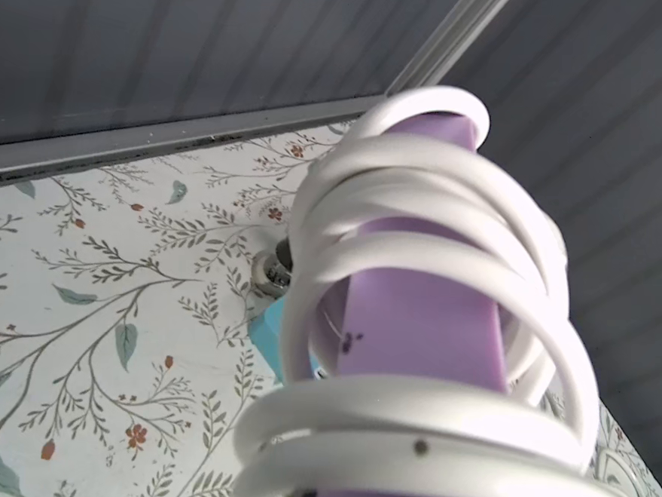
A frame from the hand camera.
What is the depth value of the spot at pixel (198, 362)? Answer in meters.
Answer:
0.41 meters
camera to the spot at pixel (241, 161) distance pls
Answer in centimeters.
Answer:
52 centimeters
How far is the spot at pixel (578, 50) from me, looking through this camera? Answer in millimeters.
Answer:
581 millimeters
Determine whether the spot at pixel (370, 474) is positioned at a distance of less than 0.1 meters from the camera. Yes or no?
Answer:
yes
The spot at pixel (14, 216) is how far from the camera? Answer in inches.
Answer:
15 inches
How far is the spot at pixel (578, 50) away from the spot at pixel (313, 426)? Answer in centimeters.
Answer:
65 centimeters
